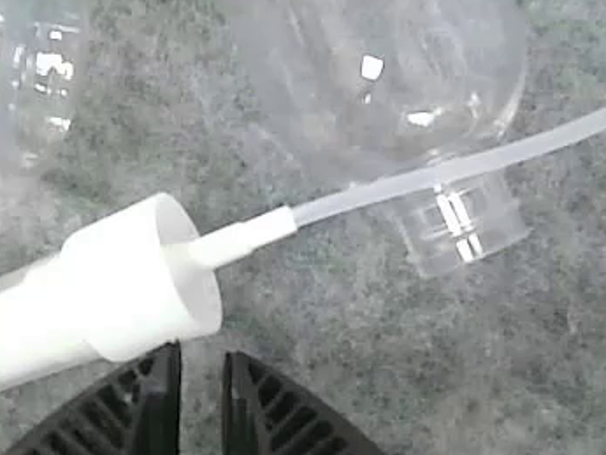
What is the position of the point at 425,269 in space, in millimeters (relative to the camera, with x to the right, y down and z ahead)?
(22, 8, 143)

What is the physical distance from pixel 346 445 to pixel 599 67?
0.291ft

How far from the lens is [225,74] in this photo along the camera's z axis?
0.146m

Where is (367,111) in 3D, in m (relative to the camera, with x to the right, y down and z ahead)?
(0.012, -0.021, 0.147)

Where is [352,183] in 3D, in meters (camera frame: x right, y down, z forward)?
(0.009, -0.008, 0.145)

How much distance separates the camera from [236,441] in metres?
0.118

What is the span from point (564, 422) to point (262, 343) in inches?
2.14

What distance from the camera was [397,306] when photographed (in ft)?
0.466

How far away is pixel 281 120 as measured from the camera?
0.146m

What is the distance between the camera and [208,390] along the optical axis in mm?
138

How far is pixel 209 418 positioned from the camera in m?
0.137

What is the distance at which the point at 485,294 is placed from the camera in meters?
0.143

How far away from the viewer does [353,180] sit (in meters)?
0.145

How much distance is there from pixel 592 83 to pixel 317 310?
6.6 centimetres

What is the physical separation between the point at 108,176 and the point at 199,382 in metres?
0.040

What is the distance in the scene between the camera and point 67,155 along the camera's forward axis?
142mm

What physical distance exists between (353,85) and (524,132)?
3.2 cm

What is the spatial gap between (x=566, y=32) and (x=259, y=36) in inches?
2.25
